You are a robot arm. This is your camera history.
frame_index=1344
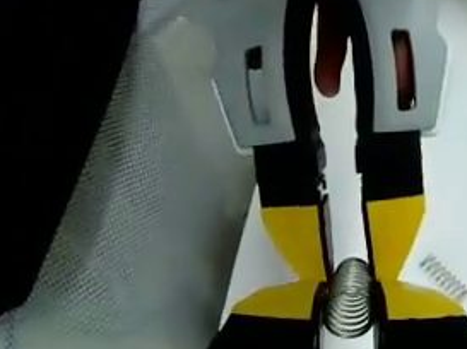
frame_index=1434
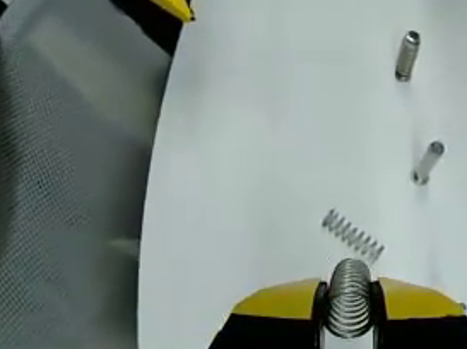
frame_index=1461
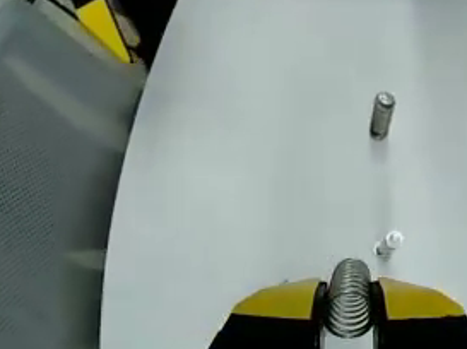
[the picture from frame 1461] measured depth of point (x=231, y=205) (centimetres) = 29.9
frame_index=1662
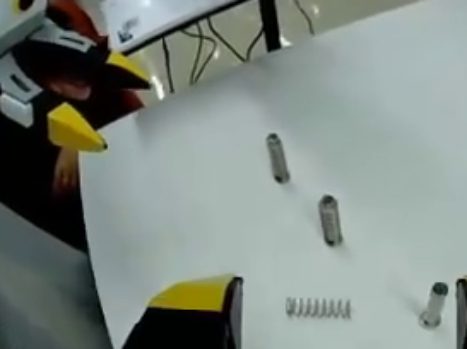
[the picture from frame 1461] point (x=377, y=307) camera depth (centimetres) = 10.0
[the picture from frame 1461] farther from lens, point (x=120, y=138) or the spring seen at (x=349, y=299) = point (x=120, y=138)
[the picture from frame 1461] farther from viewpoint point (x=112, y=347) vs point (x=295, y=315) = point (x=112, y=347)
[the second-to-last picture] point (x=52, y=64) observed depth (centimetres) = 29.3
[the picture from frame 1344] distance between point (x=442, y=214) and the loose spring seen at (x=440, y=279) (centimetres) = 6.3
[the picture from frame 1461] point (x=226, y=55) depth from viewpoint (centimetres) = 35.4
